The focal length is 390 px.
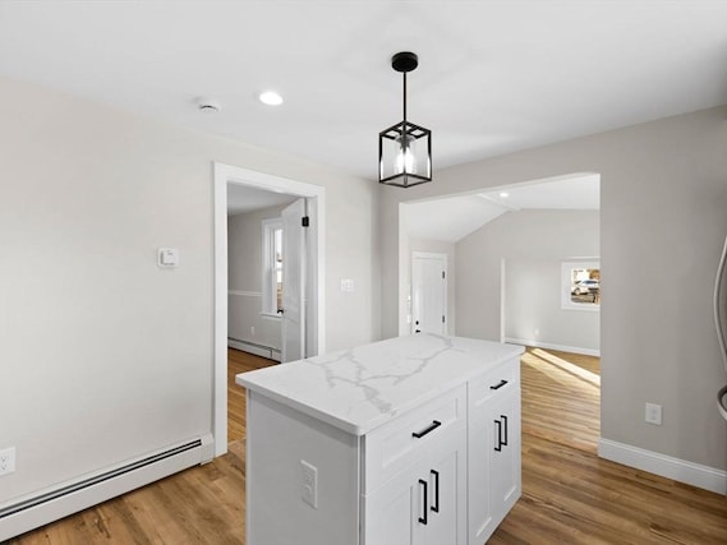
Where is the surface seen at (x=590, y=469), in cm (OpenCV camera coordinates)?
(153, 132, 258)

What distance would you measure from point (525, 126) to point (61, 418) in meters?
3.34

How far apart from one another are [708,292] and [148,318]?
349 cm

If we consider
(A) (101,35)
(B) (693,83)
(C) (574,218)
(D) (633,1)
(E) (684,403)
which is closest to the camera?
(D) (633,1)

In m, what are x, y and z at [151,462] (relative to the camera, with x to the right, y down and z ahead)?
(-1.34, 1.20, 2.54)

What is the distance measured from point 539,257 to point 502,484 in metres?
5.00

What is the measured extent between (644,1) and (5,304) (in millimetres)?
3162

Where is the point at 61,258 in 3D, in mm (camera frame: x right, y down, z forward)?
(-1655, -77, 2230)

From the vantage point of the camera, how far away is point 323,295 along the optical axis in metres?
3.68

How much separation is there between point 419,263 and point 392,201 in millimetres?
2425

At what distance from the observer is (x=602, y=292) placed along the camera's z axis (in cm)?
272

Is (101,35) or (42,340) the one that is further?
(42,340)

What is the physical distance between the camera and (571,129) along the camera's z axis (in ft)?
8.80

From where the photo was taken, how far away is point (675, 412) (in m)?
2.44

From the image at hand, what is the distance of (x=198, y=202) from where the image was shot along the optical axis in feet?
9.22

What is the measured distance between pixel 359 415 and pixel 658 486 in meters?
2.33

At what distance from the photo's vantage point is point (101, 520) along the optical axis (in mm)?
2181

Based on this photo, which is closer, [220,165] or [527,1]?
[527,1]

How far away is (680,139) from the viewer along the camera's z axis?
7.85 feet

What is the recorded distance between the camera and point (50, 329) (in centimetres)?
220

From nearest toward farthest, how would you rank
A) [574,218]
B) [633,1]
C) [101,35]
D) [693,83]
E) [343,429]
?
[343,429] → [633,1] → [101,35] → [693,83] → [574,218]

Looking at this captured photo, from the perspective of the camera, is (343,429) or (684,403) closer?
(343,429)

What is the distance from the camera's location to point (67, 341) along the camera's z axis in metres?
2.25
